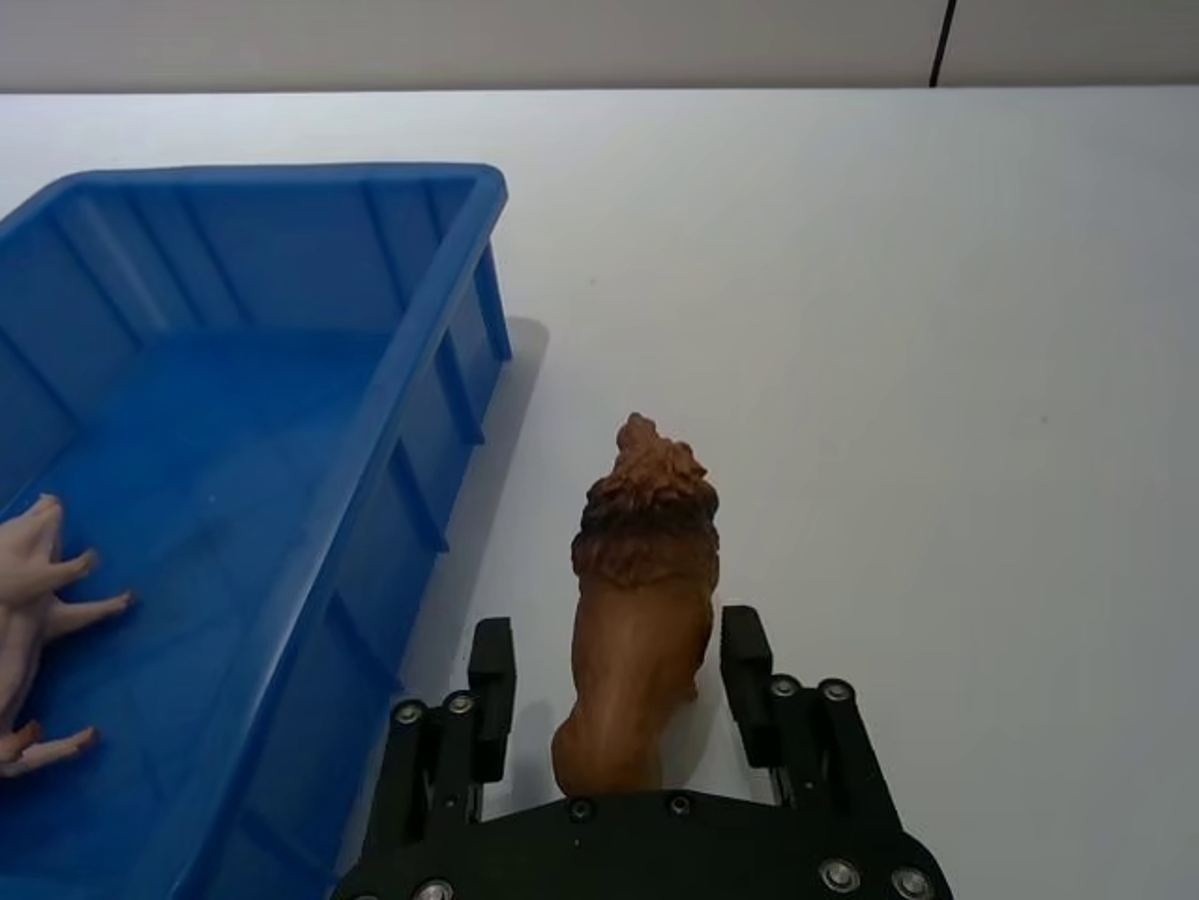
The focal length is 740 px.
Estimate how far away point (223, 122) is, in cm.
49.0
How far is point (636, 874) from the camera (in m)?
0.099
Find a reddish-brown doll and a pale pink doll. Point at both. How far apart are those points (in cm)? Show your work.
Reddish-brown doll: at (641, 600), depth ≈ 15.7 cm
Pale pink doll: at (38, 600), depth ≈ 20.6 cm
Difference across the image ≈ 16.8 cm
Depth difference = 20.6 - 15.7 = 4.9 cm
Straight-line distance = sqrt(difference across the image^2 + depth difference^2) = sqrt(16.8^2 + 4.9^2) = 17.5 cm
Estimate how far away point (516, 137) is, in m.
0.438
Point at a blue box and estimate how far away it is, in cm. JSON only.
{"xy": [403, 509], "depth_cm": 20.4}
